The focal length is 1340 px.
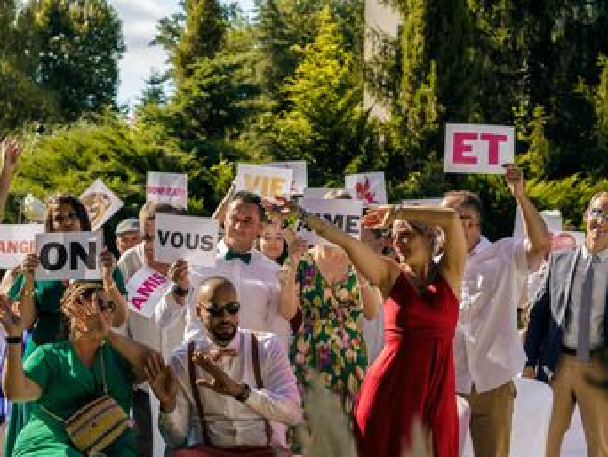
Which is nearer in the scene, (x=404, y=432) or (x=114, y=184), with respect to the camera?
(x=404, y=432)

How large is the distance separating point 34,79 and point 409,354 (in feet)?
179

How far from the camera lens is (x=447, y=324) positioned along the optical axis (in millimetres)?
6285

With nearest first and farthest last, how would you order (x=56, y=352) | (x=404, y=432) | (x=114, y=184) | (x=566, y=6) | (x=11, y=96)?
1. (x=404, y=432)
2. (x=56, y=352)
3. (x=114, y=184)
4. (x=566, y=6)
5. (x=11, y=96)

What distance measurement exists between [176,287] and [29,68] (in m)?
50.4

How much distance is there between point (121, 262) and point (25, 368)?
2.30 metres

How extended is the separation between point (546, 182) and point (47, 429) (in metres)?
20.4

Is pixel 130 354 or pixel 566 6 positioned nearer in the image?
pixel 130 354

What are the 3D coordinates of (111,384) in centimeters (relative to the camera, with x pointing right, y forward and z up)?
(-106, 730, -86)

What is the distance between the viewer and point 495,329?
7.69 m

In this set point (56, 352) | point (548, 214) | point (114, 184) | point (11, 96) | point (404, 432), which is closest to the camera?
point (404, 432)

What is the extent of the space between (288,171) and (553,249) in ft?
6.74

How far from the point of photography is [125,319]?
26.7 ft

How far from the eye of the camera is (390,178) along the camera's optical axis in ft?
82.2

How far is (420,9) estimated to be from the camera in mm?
26096

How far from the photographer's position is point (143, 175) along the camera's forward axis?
21.0 metres

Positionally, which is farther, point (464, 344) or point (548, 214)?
point (548, 214)

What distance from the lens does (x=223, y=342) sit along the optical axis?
7346 millimetres

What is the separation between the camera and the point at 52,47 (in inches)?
2820

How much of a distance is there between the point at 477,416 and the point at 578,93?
2150cm

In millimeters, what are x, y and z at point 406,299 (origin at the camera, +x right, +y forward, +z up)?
(470, 6240, -329)

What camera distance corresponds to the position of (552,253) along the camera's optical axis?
8796mm

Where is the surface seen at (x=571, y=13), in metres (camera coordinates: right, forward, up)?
(5.68, 29.28, 4.57)
